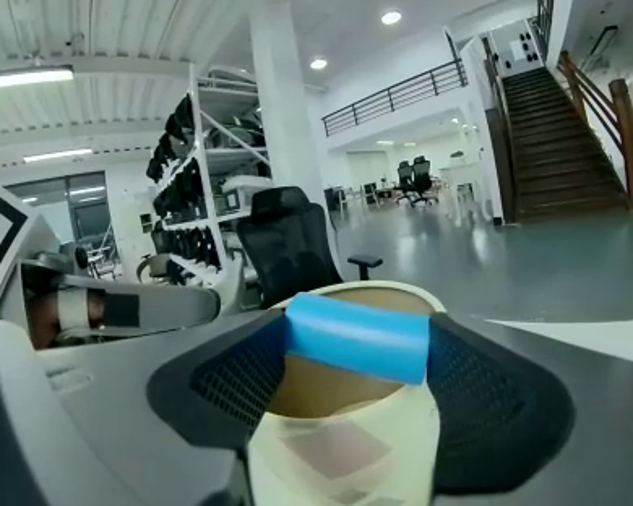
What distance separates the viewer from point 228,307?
3.810ft

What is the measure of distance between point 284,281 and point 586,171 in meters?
3.231

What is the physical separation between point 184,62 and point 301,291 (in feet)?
9.270

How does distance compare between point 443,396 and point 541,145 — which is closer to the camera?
point 443,396

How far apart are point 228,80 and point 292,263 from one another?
52.02 inches

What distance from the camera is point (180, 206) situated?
1886mm

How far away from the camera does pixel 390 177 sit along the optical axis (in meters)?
5.340

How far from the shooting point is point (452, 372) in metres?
0.074

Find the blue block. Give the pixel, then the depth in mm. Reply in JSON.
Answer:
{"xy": [356, 336], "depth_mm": 95}

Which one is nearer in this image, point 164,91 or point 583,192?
point 583,192

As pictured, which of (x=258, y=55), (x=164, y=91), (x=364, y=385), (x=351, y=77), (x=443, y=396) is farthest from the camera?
(x=351, y=77)

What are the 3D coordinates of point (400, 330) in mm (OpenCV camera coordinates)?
(31, 30, 91)

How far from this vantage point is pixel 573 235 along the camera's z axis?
1372 millimetres

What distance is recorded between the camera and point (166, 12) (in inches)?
54.28

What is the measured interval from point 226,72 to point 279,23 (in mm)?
518

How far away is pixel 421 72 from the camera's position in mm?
4389

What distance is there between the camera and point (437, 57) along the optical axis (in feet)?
13.287

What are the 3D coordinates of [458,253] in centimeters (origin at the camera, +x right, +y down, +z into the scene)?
(125.1, 5.1, 198.5)
